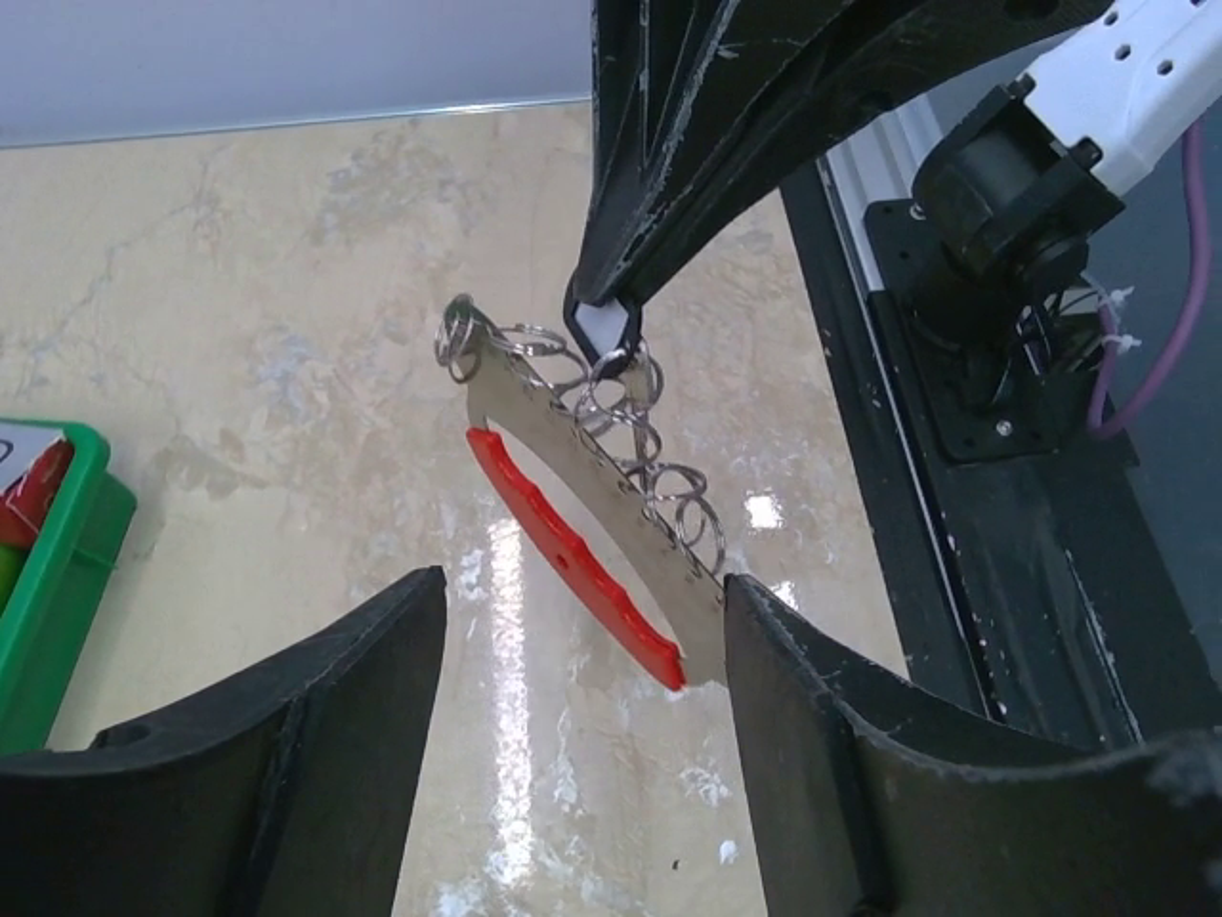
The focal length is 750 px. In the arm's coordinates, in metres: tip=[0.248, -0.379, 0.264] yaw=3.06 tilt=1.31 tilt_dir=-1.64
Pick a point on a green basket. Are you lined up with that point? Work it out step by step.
Green basket: pixel (48, 612)
Where the gripper would land if lowered straight down: (623, 742)
Gap right in the picture ~ -0.280 m
Gap up in the picture ~ 0.056 m
Picture right, in the arm's axes = (cos(yaw), sin(yaw)) = (cos(3.06), sin(3.06)) = (-0.997, 0.082)
Picture up, in the arm's axes = (-sin(yaw), cos(yaw)) = (-0.082, -0.997)
Move = gap right * picture right + gap up * picture up = -0.280 * (-0.997, 0.082) + 0.056 * (-0.082, -0.997) = (0.275, -0.079) m
New position = tip + move = (0.248, -0.379) + (0.275, -0.079) = (0.523, -0.458) m
Distance to move = sqrt(0.275**2 + (-0.079)**2) = 0.286 m
Lined up (within 0.02 m)? 0.286 >= 0.02, so no
